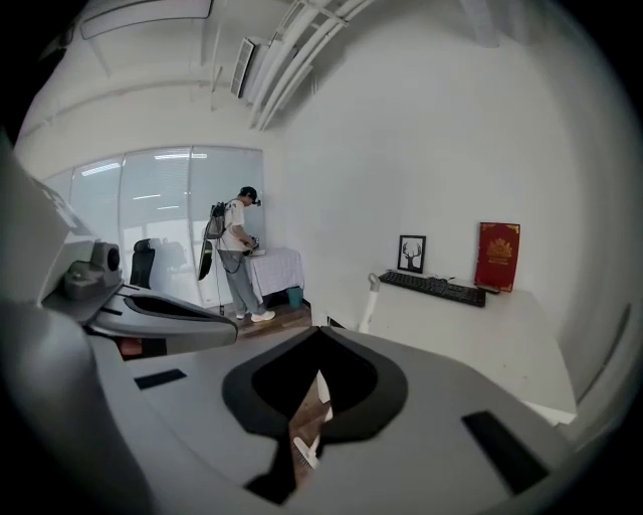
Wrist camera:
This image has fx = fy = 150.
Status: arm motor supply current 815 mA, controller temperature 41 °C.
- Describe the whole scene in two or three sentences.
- This is a fisheye view of a white room with exposed pipes overhead and large covered windows at the back. A person in a white top and grey trousers stands by a cloth-covered table, with a dark chair nearby. On the right, a white desk against the wall holds a black keyboard, a framed deer picture and a red item with gold decoration, while grey and black gripper parts fill the foreground.
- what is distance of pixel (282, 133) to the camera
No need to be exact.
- 2078 mm.
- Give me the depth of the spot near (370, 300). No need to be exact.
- 332 mm.
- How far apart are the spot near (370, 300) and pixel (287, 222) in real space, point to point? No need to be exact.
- 2006 mm.
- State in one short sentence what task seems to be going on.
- A person wearing a backpack and head-mounted gear seems to be working with something at a cloth-covered table.
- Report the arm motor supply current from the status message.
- 815 mA
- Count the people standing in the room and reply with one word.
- One
